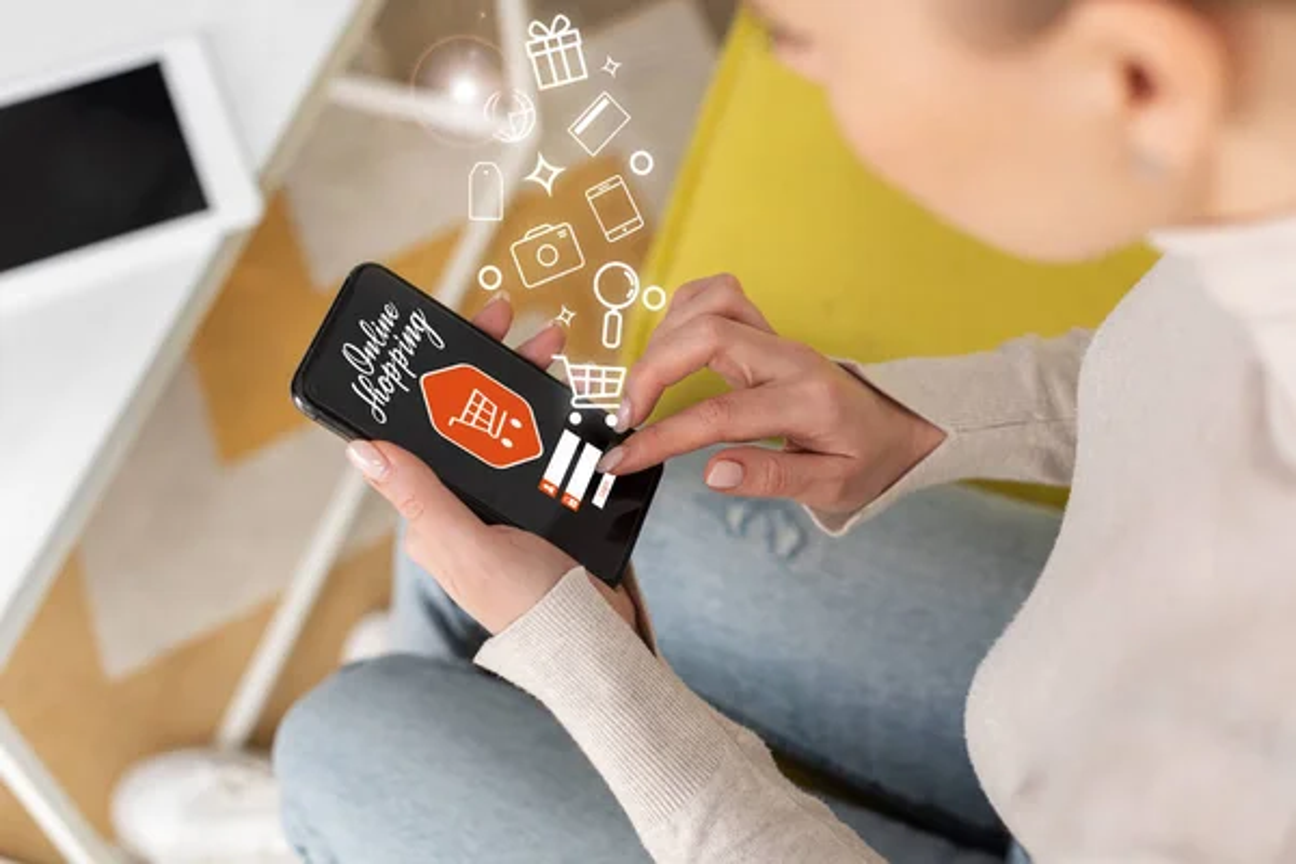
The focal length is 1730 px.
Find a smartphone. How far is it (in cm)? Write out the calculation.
Position in the image: (474, 420)
Endpoints: (327, 316), (638, 532)
Apparent size = sqrt((638 - 327)^2 + (532 - 316)^2) = 379 px
Real size ≈ 14.0 cm
Distance = focal length * real size / apparent size = 1730 * 14.0 / 379 = 63.9 cm
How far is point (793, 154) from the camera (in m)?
0.844
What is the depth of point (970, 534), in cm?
78.1
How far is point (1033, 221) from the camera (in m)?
0.442
